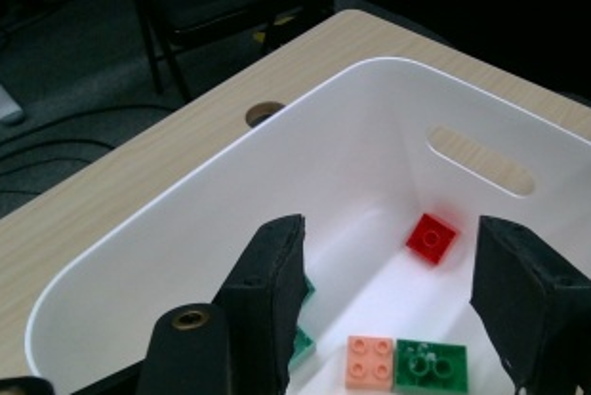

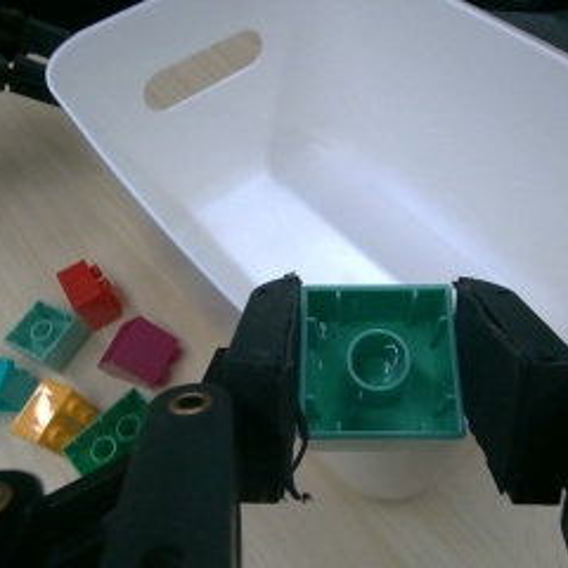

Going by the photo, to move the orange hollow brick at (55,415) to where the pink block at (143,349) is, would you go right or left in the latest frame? right
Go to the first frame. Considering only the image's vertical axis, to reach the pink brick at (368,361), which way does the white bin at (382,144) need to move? down
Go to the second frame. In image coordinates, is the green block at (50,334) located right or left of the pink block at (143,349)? left
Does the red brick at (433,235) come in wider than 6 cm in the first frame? no
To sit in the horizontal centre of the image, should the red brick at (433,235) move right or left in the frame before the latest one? left
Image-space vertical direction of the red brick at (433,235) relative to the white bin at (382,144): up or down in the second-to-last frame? down
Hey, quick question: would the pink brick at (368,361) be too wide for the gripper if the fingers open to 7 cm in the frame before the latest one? no
